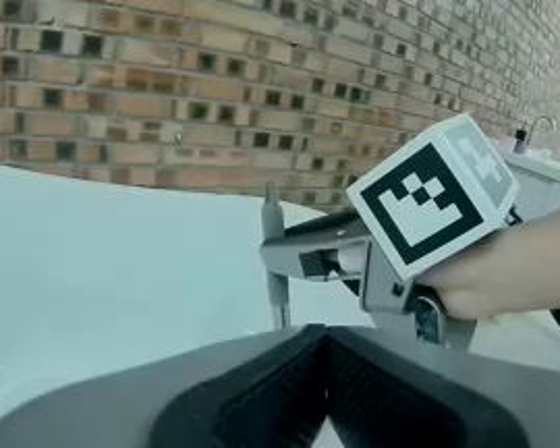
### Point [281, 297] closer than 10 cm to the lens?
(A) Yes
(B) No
(B)

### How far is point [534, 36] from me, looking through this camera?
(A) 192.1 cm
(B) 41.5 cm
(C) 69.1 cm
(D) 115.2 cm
(D)

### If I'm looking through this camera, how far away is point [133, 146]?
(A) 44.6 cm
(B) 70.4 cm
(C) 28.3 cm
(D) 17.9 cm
(B)

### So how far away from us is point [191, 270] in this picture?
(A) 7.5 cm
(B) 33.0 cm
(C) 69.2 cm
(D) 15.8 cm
(C)

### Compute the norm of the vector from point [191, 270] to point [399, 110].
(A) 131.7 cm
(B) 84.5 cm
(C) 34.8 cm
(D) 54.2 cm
(B)

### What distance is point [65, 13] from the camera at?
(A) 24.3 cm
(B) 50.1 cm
(B)

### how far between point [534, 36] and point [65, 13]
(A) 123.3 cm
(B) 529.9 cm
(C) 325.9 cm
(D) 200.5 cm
(D)

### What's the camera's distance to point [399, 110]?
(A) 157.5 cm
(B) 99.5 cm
(B)

